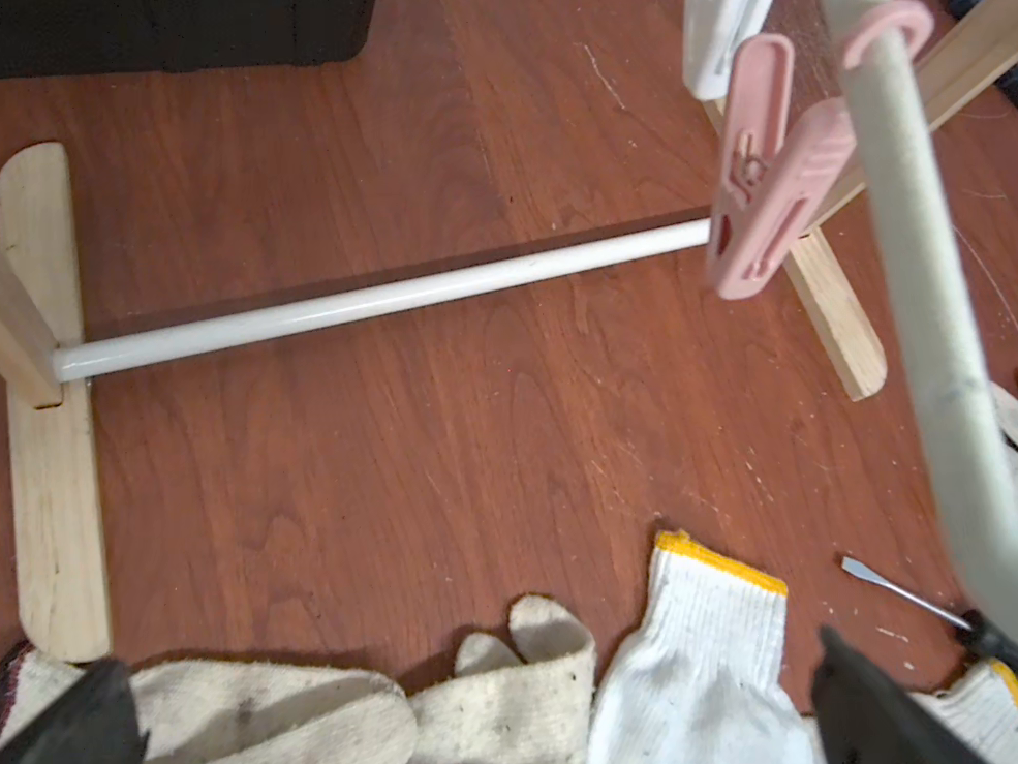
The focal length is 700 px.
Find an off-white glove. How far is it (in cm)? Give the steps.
Pixel: (502, 723)
Edges: (418, 735), (583, 748)
Apparent size = √((583 − 418)² + (748 − 735)²) = 166 px
True size ≈ 6.9 cm
Distance = focal length × true size ÷ apparent size = 700 × 6.9 ÷ 166 = 29.1 cm
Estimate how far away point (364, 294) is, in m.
0.350
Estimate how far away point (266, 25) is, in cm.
36.9
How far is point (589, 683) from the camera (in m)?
0.300
